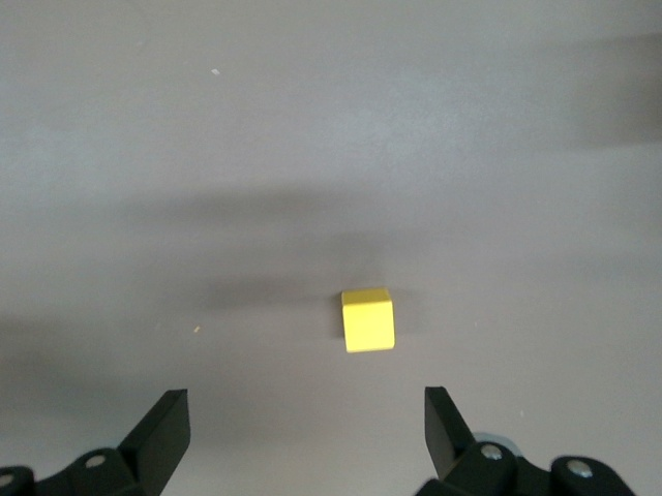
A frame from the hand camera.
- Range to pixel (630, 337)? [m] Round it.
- It's roughly 0.45 m from the lens.
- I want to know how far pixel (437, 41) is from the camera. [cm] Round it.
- Somewhere near 39 cm.
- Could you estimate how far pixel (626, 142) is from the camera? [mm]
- Depth: 403 mm.
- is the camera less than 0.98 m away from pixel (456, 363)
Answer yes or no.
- yes
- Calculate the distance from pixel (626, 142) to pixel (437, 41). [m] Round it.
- The distance is about 0.22 m.
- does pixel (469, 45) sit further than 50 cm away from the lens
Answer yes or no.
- no
